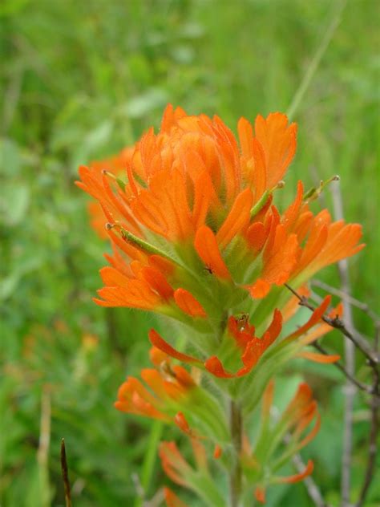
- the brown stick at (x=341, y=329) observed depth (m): 0.189
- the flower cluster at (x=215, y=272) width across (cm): 5.4
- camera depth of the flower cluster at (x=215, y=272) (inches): 6.8
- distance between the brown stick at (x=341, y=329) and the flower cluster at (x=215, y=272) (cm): 3.3
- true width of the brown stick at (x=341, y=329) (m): 0.002
